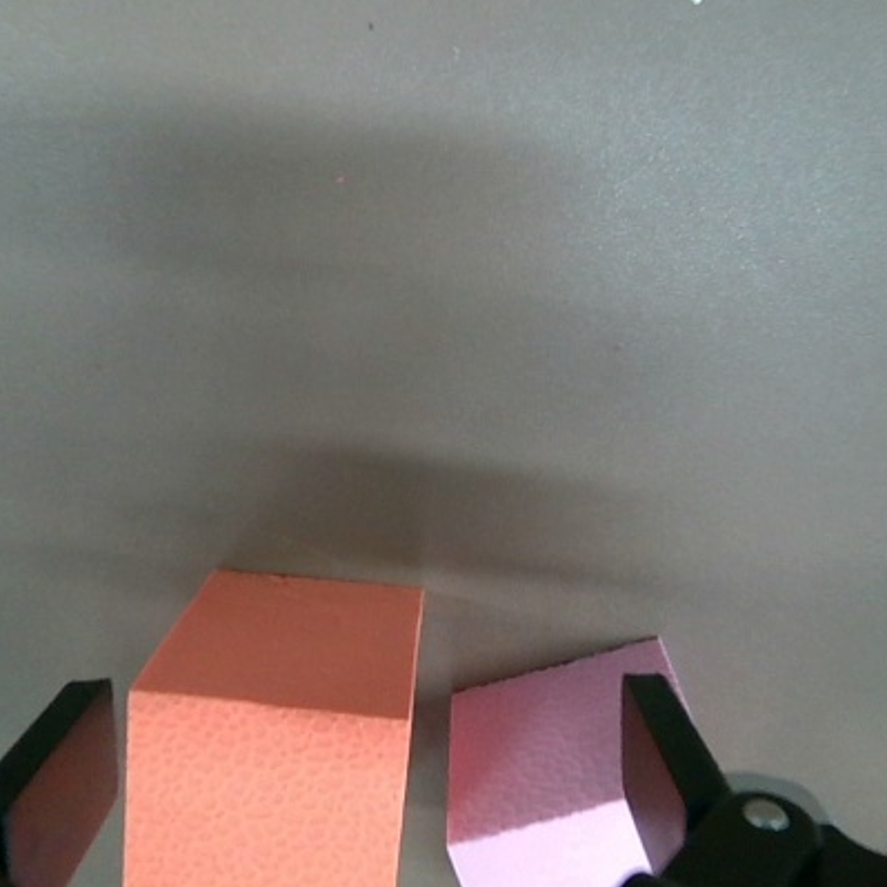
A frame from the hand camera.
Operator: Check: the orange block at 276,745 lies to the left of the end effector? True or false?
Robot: true
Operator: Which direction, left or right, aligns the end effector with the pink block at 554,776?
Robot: right
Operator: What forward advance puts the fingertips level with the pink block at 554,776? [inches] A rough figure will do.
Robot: 1
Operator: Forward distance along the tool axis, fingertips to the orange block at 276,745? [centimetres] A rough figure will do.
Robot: 1
